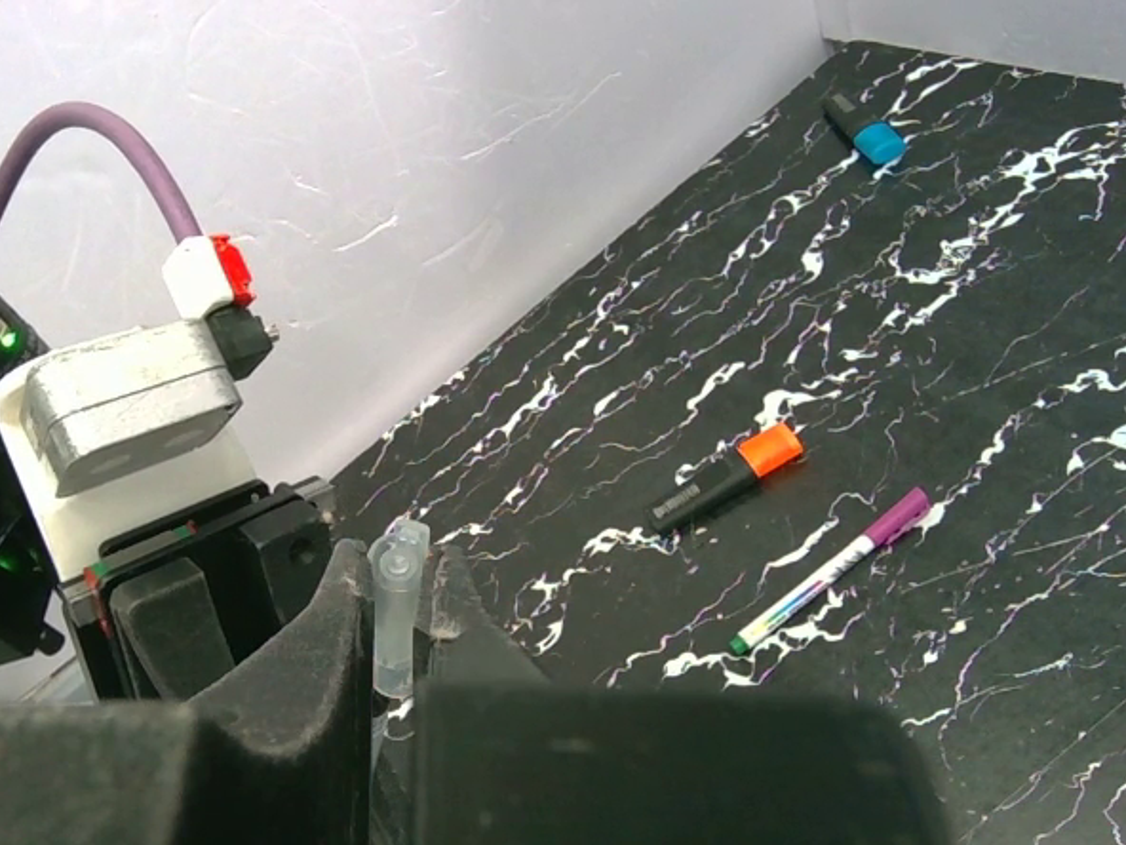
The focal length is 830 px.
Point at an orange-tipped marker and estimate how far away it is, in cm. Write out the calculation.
Pixel: (771, 448)
Endpoints: (655, 530), (792, 434)
Size in the image = sqrt((792 - 655)**2 + (530 - 434)**2) = 167 px
Real size ~ 10.7 cm
Depth = focal length * real size / size in the image = 830 * 10.7 / 167 = 53.2 cm
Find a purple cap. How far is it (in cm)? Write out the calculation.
Pixel: (904, 514)
Endpoints: (873, 541), (925, 497)
Size in the image = sqrt((925 - 873)**2 + (541 - 497)**2) = 68 px
Real size ~ 3.9 cm
Depth = focal length * real size / size in the image = 830 * 3.9 / 68 = 47.6 cm
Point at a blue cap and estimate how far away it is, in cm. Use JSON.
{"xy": [877, 141], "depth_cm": 64.5}
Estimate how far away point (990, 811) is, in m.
0.376
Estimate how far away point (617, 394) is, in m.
0.639
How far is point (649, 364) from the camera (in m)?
0.640
